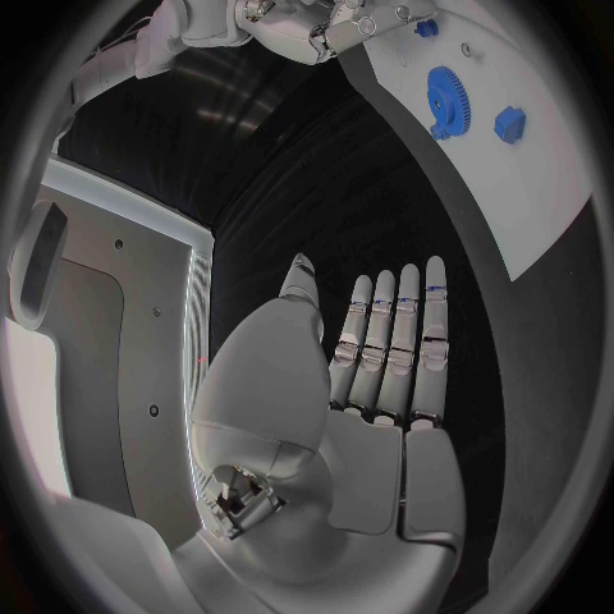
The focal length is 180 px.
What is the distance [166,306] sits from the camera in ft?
4.18

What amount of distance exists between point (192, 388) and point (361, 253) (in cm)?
152.1

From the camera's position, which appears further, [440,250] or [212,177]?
[212,177]

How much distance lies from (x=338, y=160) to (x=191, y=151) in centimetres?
125.1

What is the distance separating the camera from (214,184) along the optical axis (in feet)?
4.43

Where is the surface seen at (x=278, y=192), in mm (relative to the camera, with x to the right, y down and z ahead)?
(-202, -603, 1022)

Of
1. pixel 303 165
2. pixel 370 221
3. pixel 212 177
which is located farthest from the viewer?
pixel 212 177

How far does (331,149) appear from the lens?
77.7 centimetres

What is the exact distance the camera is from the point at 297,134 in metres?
1.01

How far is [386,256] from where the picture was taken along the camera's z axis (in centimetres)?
53.8

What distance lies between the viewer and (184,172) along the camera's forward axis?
1.16 meters

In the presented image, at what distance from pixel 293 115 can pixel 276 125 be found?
140 mm

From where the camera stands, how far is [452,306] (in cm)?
39.8

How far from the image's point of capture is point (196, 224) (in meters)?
1.66

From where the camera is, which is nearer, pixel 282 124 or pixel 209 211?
pixel 282 124

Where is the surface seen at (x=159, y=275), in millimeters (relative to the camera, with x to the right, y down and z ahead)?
(-1414, -254, 1264)

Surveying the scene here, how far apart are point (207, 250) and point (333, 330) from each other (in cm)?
173.1
